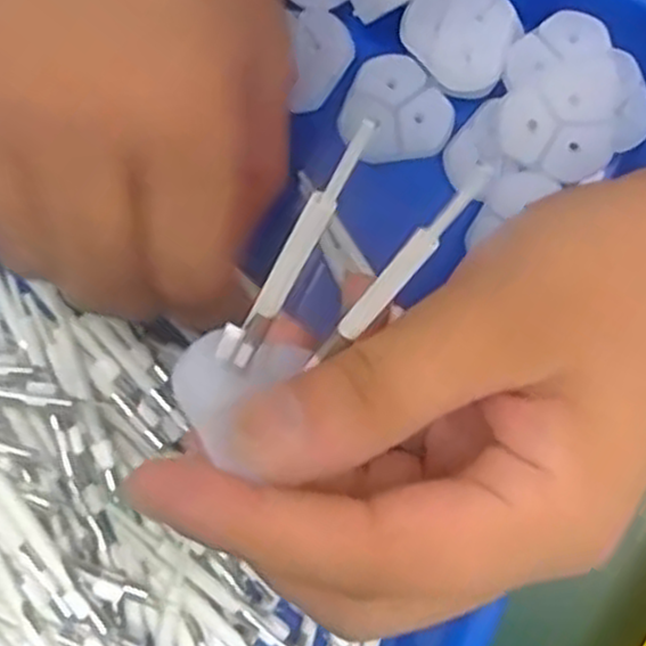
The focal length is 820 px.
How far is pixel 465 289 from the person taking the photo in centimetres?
17.2

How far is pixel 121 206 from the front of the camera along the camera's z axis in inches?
7.93

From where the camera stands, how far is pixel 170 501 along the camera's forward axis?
0.163 meters

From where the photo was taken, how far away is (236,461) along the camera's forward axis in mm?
162

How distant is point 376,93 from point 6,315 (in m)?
0.139

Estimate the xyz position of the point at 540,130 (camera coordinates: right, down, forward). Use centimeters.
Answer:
(6.9, -6.1, 25.4)

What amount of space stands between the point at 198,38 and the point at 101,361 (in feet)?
0.376

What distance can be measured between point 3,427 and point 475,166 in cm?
16.6

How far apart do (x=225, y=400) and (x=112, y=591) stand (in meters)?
0.089

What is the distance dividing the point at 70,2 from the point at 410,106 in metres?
0.121

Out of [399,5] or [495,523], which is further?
[399,5]

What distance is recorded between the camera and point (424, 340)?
16.8cm

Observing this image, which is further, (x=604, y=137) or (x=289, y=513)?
(x=604, y=137)

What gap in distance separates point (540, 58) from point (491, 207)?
5.3cm

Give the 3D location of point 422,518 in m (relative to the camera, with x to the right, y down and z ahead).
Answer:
(0.019, 0.037, 0.160)

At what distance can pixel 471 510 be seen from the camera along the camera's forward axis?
16.0 centimetres

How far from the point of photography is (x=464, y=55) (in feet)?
0.861

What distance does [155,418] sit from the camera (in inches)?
10.18

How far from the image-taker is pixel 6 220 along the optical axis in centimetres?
21.5

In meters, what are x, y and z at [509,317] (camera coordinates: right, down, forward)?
(0.039, -0.001, 0.169)

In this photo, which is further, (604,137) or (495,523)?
(604,137)
